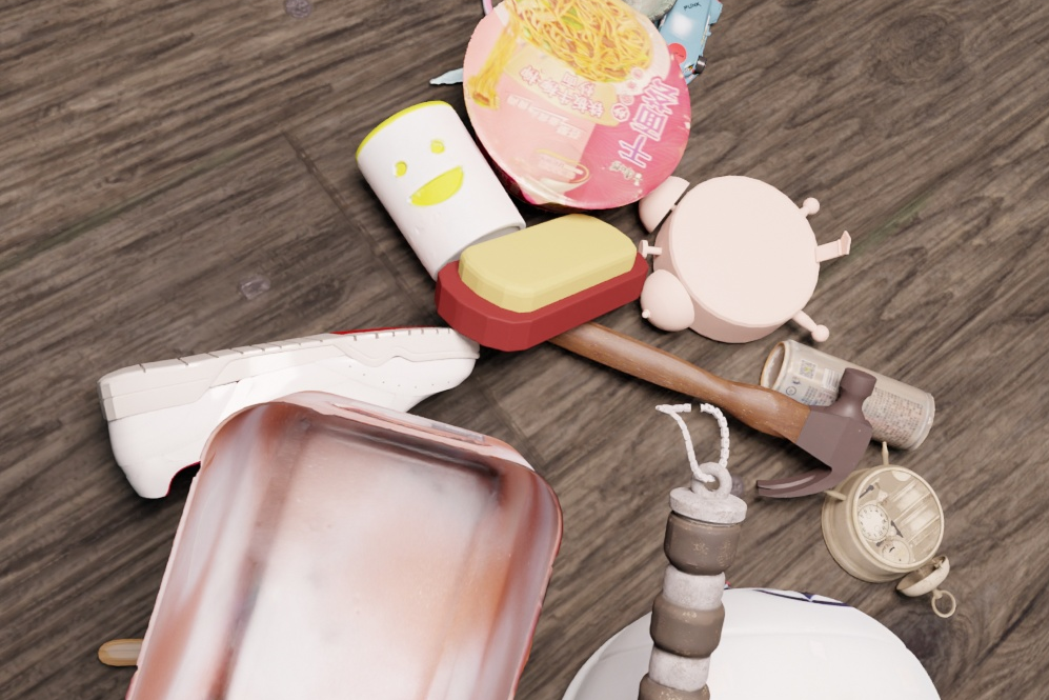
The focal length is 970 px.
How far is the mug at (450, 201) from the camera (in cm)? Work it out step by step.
Opposite edges: (391, 115), (473, 244)
True size across the view ≈ 11.3 cm
Size in pixels = √((473 - 391)² + (244 - 115)²) = 153 px
Distance from the camera = focal length × true size / size in pixels = 970 × 11.3 / 153 = 71.6 cm
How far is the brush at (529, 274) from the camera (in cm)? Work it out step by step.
Opposite edges: (444, 320), (630, 238)
True size across the view ≈ 14.7 cm
Size in pixels = √((630 - 444)² + (320 - 238)²) = 203 px
Distance from the camera = focal length × true size / size in pixels = 970 × 14.7 / 203 = 70.2 cm
